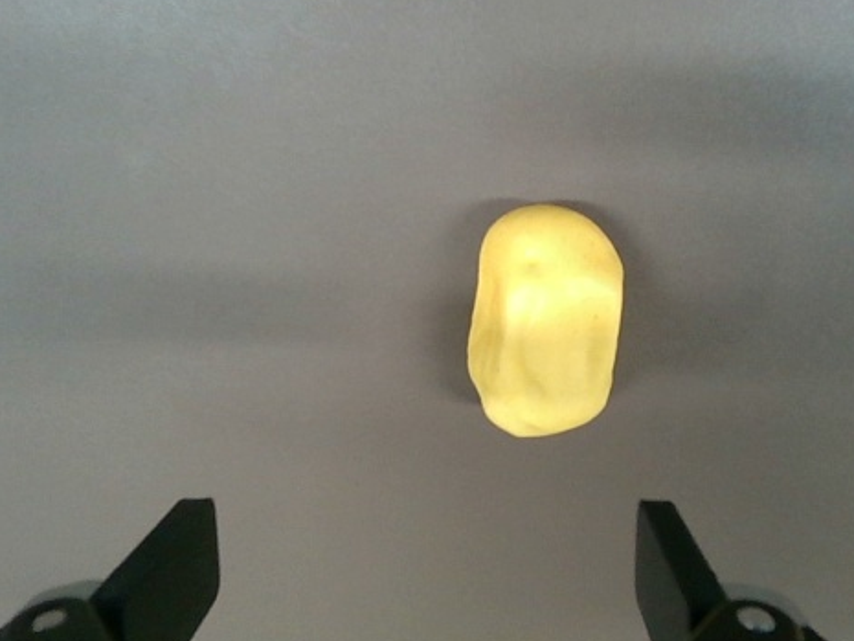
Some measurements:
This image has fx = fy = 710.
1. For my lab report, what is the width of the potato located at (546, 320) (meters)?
Approx. 0.054 metres
